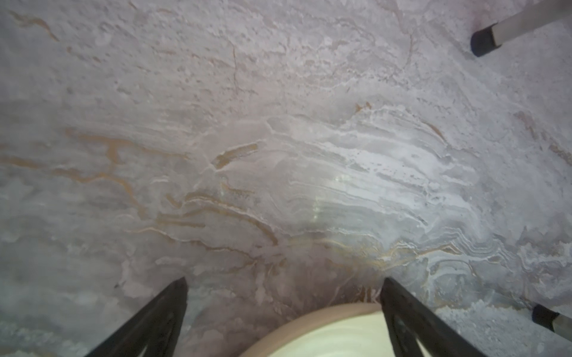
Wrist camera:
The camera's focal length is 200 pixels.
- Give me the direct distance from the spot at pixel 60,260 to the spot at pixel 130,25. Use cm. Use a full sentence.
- Taking depth into account, the spot at pixel 60,260 and the spot at pixel 130,25 are 9.8 cm apart.
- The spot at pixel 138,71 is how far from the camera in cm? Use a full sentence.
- From where the picture was taken, the spot at pixel 138,71 is about 8.8 cm away.
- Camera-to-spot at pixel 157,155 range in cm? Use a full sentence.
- The estimated depth of the spot at pixel 157,155 from the camera is 9.2 cm.
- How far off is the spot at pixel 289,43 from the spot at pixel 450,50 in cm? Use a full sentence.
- The spot at pixel 450,50 and the spot at pixel 289,43 sit about 11.6 cm from each other.
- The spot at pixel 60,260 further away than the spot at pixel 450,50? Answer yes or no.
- no
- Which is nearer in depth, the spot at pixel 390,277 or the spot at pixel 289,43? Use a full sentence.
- The spot at pixel 390,277 and the spot at pixel 289,43 differ in depth, and the closer of them is the spot at pixel 289,43.
